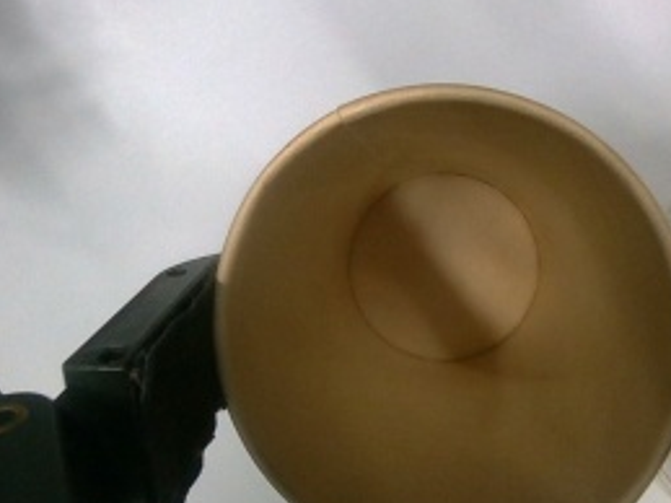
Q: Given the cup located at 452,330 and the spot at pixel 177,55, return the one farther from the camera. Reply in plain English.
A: Of the cup located at 452,330 and the spot at pixel 177,55, the more remote from the camera is the spot at pixel 177,55.
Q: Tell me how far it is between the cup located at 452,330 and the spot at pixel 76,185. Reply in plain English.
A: distance from the cup located at 452,330 to the spot at pixel 76,185 is roughly 25.7 centimetres
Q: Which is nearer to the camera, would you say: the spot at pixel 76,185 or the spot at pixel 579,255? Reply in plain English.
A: Between the spot at pixel 579,255 and the spot at pixel 76,185, the nearer to the camera turns out to be the spot at pixel 579,255.
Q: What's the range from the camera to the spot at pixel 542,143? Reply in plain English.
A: The camera sees the spot at pixel 542,143 at a depth of 7.8 centimetres.
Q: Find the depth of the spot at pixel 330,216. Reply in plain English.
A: The spot at pixel 330,216 has a depth from the camera of 11.5 centimetres.
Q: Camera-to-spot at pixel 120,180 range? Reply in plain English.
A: From the lens, the spot at pixel 120,180 is about 32.8 centimetres away.
